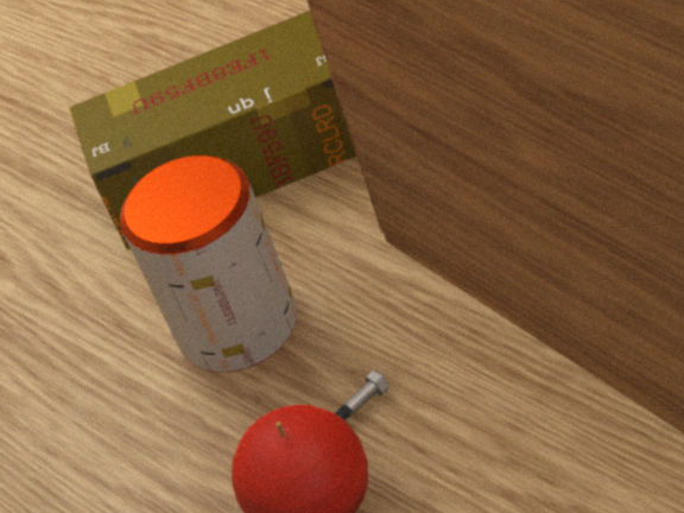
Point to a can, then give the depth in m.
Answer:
(210, 263), 0.866 m

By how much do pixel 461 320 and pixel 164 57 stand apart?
0.353 metres

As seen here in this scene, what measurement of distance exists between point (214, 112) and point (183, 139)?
0.027 metres

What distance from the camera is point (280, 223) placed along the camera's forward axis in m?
1.009

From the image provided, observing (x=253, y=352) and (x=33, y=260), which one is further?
(x=33, y=260)

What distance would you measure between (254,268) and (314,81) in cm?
15.4

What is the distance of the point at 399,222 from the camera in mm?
942

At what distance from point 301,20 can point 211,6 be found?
0.169 m

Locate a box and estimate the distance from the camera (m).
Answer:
[221,113], 0.988 m

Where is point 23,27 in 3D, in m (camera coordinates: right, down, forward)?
(-0.241, -0.173, 1.221)

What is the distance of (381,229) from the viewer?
97.9 centimetres

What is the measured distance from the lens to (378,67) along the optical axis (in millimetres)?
832

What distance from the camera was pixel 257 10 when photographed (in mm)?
1166

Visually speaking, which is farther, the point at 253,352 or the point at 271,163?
the point at 271,163

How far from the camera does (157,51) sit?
1.161 metres

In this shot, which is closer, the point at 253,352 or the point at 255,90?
the point at 253,352

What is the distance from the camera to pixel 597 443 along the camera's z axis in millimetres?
840

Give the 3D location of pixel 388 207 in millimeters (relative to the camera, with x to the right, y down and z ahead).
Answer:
(27, -29, 939)

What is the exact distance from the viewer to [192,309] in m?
0.891
